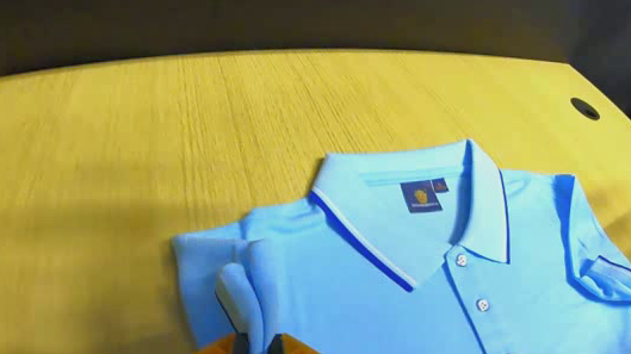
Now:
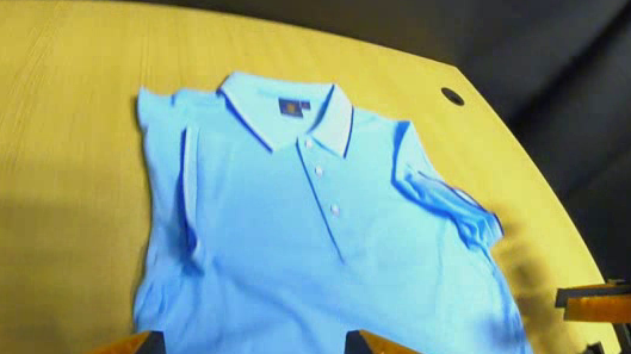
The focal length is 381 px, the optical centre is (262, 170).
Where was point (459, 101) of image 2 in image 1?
[594, 114]
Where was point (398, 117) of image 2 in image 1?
[554, 167]
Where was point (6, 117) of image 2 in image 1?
[1, 289]
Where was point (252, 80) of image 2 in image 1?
[356, 163]
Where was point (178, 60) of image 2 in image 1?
[237, 138]
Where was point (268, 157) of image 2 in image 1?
[409, 300]
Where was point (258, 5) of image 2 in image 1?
[332, 31]
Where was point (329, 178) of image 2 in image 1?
[496, 309]
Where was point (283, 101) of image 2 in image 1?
[408, 189]
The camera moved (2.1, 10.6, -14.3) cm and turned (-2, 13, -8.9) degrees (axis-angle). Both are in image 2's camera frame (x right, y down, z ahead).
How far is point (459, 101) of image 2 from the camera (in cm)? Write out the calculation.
In image 1: (594, 114)
Lens distortion: too large to triangulate
Depth ≈ 65.5 cm
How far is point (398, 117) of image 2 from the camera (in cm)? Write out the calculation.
In image 1: (554, 167)
Lens distortion: too large to triangulate
Depth ≈ 51.7 cm
